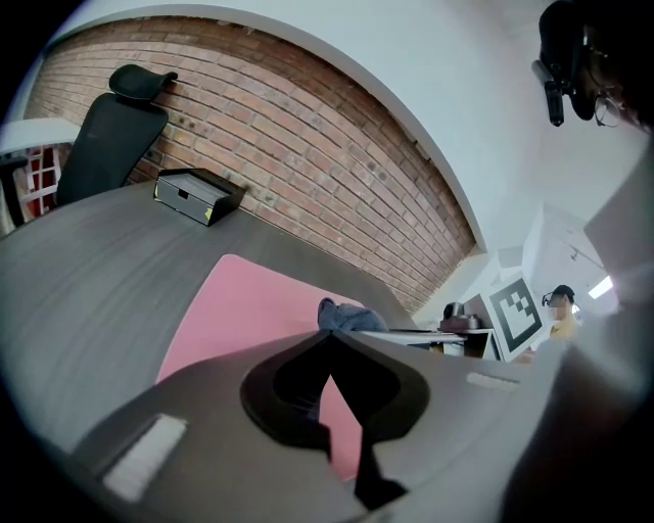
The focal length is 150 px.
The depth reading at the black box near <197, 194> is 31.5 centimetres.
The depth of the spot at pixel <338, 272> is 63.1 centimetres.
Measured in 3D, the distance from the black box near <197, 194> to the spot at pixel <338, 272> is 54.7 centimetres.
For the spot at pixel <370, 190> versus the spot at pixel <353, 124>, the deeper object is the spot at pixel <370, 190>.
